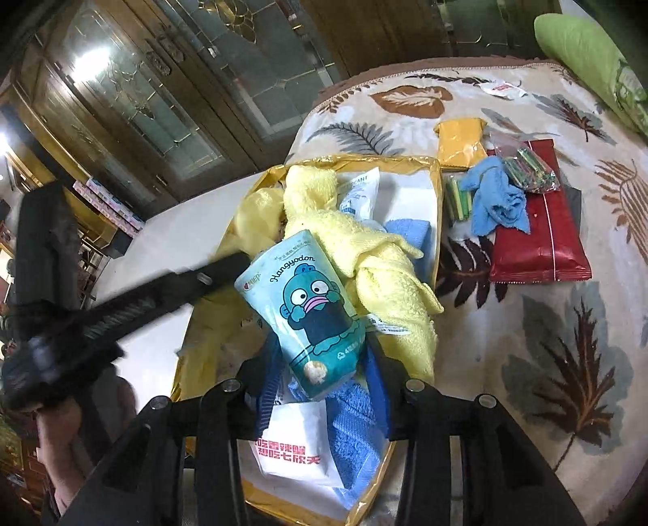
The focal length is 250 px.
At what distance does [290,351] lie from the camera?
4.38 inches

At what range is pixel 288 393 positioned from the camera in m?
0.143

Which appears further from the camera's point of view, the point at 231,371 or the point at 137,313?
the point at 231,371

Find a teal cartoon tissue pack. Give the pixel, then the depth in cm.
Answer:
(308, 308), 11.4 cm

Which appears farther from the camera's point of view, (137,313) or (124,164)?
(124,164)

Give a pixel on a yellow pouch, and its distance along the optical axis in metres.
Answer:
(460, 142), 0.194 metres

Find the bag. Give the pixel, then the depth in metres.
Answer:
(360,196), 0.203 metres

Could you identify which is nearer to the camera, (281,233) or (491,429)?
(491,429)

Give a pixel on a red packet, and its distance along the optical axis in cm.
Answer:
[535, 243], 12.9 cm

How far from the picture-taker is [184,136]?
3.694ft

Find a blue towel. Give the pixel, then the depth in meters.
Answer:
(357, 425), 0.136 meters

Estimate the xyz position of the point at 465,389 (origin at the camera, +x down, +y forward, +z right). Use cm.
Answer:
(7.7, 13.3, 9.6)

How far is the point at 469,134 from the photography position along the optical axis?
189 mm

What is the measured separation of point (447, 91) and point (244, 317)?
1.367 feet

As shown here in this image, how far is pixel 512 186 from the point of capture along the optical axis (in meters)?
0.133

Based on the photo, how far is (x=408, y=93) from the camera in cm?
31.2

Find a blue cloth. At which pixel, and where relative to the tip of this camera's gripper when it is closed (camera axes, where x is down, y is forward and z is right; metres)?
(494, 202), offset (-0.088, 0.013, 0.123)

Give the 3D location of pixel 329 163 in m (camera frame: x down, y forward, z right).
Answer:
(-0.111, 0.234, 0.008)

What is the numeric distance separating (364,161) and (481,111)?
0.224 metres

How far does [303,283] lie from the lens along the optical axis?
118 mm

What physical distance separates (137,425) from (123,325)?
40mm

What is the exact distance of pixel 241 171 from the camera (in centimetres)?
133.2
